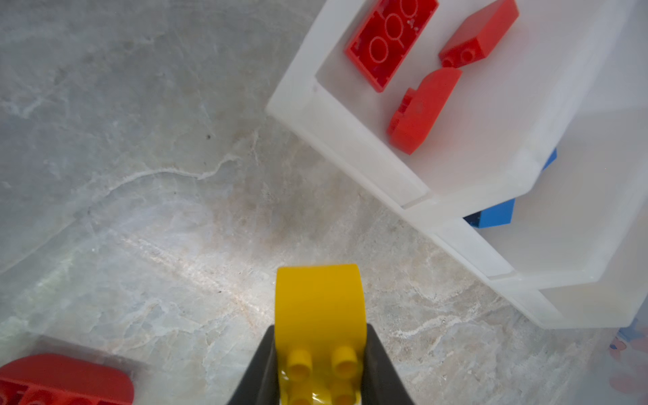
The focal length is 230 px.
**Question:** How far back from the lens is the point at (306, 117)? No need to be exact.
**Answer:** The point at (306, 117) appears at a camera distance of 5 in.

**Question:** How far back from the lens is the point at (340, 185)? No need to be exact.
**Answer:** The point at (340, 185) appears at a camera distance of 7 in.

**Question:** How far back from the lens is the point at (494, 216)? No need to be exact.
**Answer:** The point at (494, 216) appears at a camera distance of 7 in.

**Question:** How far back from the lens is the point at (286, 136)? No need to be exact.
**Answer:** The point at (286, 136) appears at a camera distance of 6 in.

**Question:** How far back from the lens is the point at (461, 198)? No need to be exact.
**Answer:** The point at (461, 198) appears at a camera distance of 5 in.

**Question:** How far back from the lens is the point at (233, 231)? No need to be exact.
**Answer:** The point at (233, 231) appears at a camera distance of 6 in.

